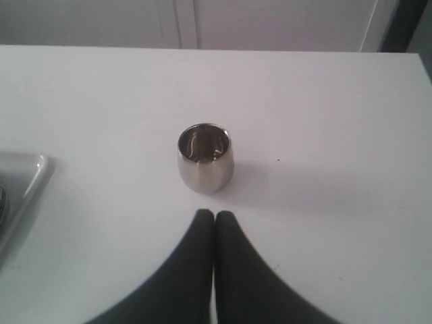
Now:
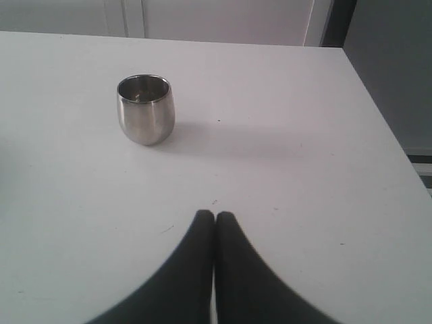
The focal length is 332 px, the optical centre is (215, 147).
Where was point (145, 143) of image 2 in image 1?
[204, 193]
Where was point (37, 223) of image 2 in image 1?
[110, 285]
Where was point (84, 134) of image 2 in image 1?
[145, 179]
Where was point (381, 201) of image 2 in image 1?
out of view
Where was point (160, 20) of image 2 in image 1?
[208, 10]
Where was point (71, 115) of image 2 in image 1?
[131, 154]
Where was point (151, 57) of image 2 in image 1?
[204, 76]
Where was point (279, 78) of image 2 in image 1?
[341, 100]
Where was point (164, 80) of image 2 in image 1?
[225, 132]
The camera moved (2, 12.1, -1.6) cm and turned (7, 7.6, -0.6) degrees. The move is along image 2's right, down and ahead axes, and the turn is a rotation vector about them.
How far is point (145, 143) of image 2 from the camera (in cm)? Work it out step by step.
Same point in image 1: (204, 193)
Lens distortion: small
With the camera's turn undone = (204, 193) rotated by (-7, -7.6, 0.6) degrees = (158, 236)
Shift in y = 236 − 143 = 93 px
Pixels from centre = 236 − 147 = 89 px
Depth = (focal length × move down − pixels from centre × move ahead) / shift = (332 × 12.1 − 89 × (-1.6)) / 93 = (4017.2 − (-142.4)) / 93 = 4159.6 / 93 = 44.7 cm
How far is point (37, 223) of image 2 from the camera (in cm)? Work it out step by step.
Same point in image 1: (110, 285)
Lens distortion: small
With the camera's turn undone = (110, 285) rotated by (-7, -7.6, 0.6) degrees = (49, 343)
Shift in y = 343 − 223 = 120 px
Pixels from centre = 343 − 147 = 196 px
Depth = (focal length × move down − pixels from centre × move ahead) / shift = (332 × 12.1 − 196 × (-1.6)) / 120 = (4017.2 − (-313.6)) / 120 = 4330.8 / 120 = 36.1 cm
